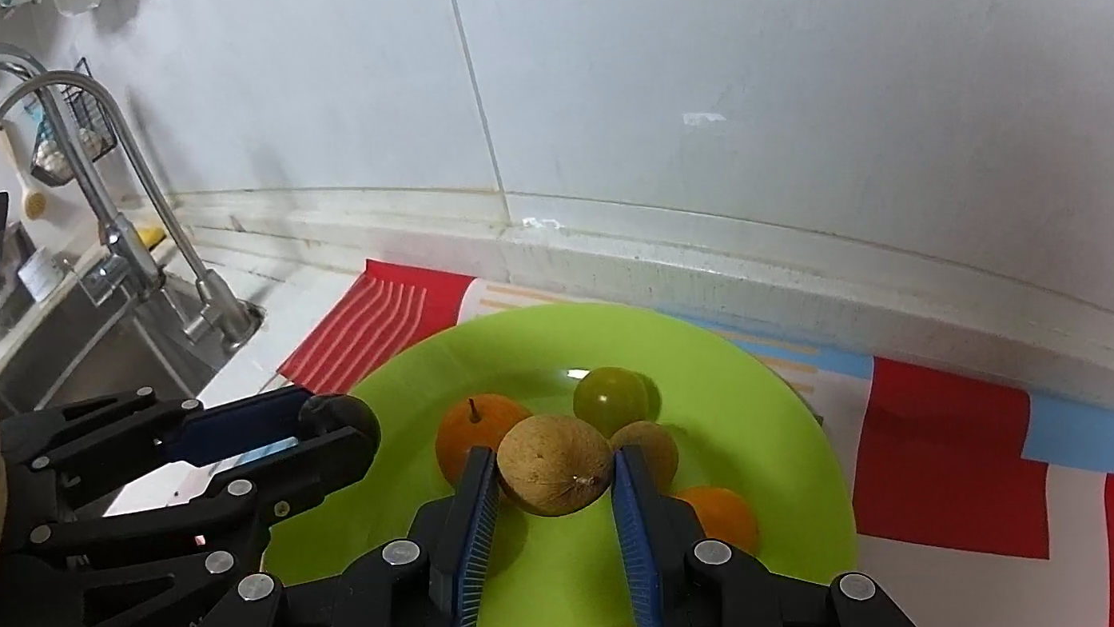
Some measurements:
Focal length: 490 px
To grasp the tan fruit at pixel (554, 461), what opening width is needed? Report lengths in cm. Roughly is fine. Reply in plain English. My estimate is 3 cm.
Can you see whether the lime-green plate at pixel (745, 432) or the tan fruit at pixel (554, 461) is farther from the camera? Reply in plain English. The lime-green plate, it's more distant.
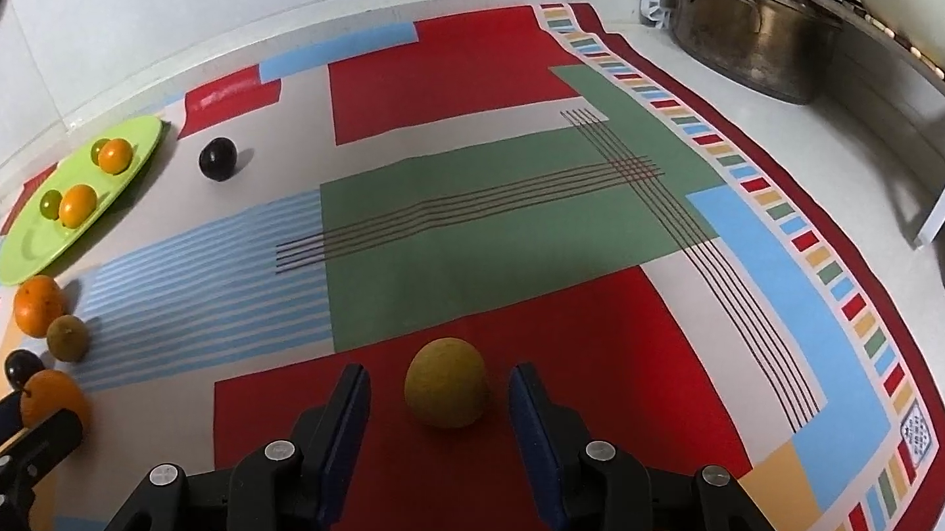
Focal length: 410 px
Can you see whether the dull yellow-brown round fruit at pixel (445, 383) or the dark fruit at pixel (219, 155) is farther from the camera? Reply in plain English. The dark fruit, it's more distant.
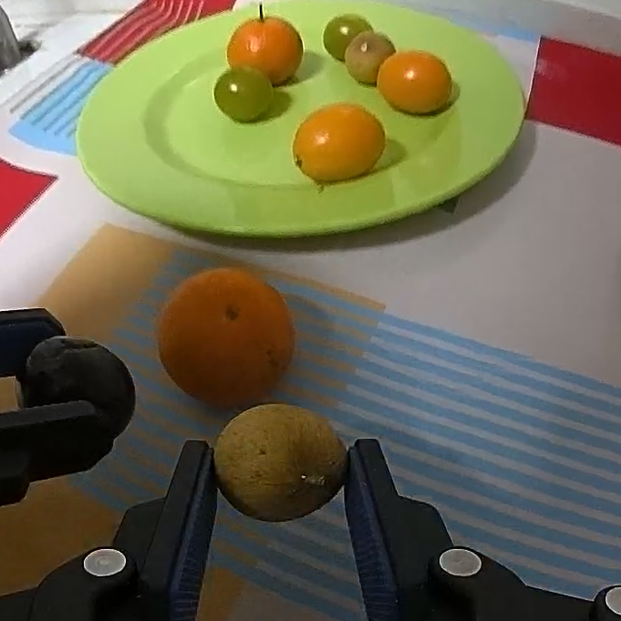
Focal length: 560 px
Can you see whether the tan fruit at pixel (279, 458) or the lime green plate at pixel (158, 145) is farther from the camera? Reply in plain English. The lime green plate, it's more distant.
